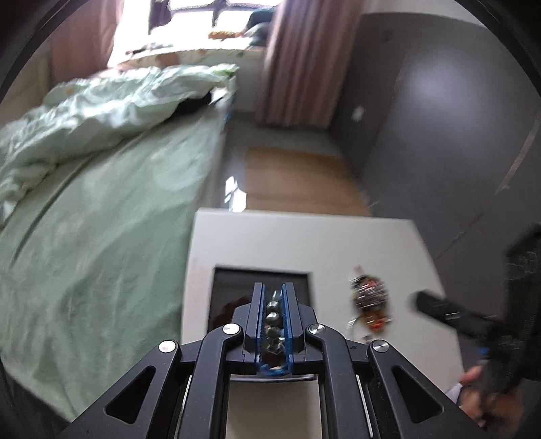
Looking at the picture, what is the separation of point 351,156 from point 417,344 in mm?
1275

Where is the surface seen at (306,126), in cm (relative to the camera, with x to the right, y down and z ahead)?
(29.2, -92.2, 159.3)

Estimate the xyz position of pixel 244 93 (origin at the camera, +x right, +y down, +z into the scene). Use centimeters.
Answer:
(-21.5, -110.1, 133.6)

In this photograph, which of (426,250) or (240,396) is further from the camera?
(426,250)

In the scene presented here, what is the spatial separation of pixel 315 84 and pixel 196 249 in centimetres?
152.4

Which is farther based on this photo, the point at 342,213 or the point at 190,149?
the point at 342,213

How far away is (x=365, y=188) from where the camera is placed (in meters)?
1.11

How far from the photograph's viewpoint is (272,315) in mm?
111

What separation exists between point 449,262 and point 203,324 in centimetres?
78.1

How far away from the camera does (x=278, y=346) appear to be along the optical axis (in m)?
0.11

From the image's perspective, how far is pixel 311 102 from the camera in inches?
52.56

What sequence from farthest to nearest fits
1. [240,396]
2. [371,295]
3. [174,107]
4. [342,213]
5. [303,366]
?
[342,213], [174,107], [371,295], [240,396], [303,366]

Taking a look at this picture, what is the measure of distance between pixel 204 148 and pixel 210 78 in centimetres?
33.7

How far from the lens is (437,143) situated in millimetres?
566

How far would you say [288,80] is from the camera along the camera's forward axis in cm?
115.7

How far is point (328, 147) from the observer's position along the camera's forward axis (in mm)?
1459

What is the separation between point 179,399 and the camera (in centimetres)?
4.8
